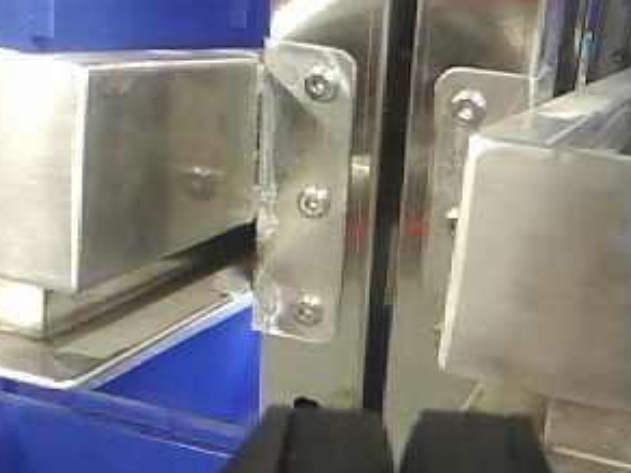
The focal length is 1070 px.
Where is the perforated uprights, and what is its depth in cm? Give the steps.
Location: (357, 46)
Edge pixels: (261, 91), (382, 97)
Apparent size = sqrt((382 - 261)**2 + (97 - 91)**2) = 121 px
True size ~ 4.7 cm
Depth = focal length * true size / apparent size = 1070 * 4.7 / 121 = 41.6 cm
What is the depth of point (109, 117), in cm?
33.2
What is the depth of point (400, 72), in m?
0.40
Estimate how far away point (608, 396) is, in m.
0.28
